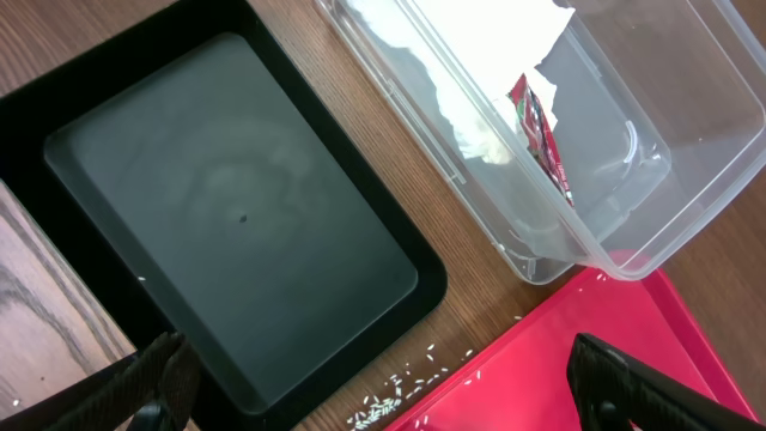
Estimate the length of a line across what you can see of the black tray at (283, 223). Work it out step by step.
Real size: about 28.3 cm
Opposite edges: (94, 50), (343, 382)
Size in the image = sqrt((343 - 94)^2 + (382 - 50)^2) = 415 px
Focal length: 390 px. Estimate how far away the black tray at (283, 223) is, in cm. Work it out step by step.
Depth = focal length * real size / size in the image = 390 * 28.3 / 415 = 26.6 cm
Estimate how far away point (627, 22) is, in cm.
31.9
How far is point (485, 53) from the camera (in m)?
0.33
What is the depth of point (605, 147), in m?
0.35
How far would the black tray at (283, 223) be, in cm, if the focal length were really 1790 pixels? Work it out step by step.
Depth = focal length * real size / size in the image = 1790 * 28.3 / 415 = 122.1 cm
